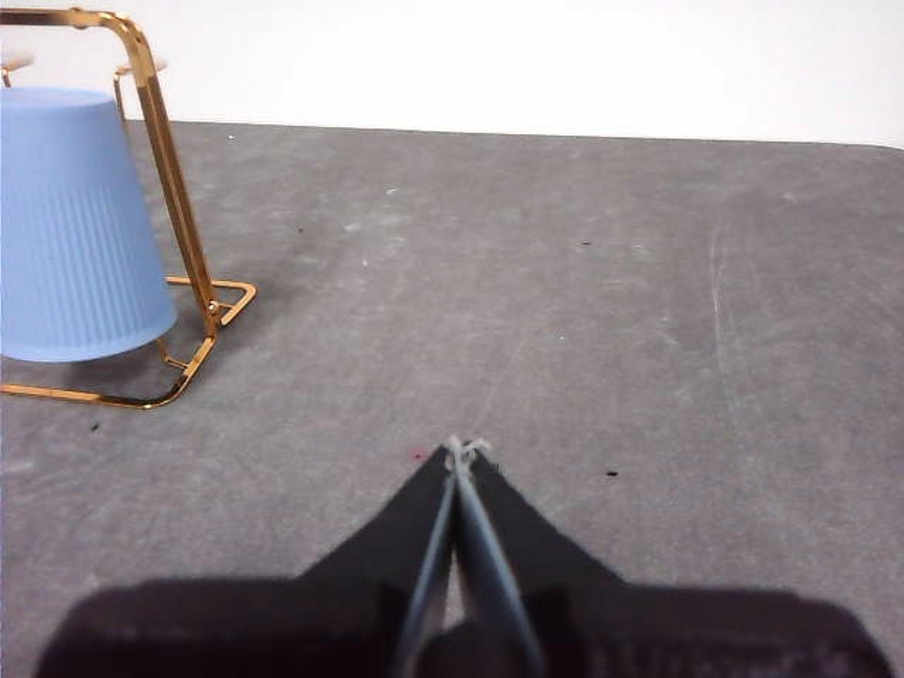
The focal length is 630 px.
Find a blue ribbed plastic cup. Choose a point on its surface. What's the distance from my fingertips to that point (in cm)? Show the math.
Where the fingertips would meet: pixel (462, 459), depth ≈ 13.4 cm
Blue ribbed plastic cup: pixel (82, 286), depth ≈ 27.5 cm
Forward = object depth - fingertip depth = 27.5 - 13.4 = 14.1 cm
Right of the fingertips ≈ -16.3 cm
Down from the fingertips ≈ -4.8 cm
Total distance = sqrt(forward^2 + right^2 + down^2) = sqrt(14.1^2 + (-16.3)^2 + (-4.8)^2) = 22.1 cm
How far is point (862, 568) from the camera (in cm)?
24.7
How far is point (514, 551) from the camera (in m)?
0.09
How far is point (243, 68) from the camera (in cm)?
70.9
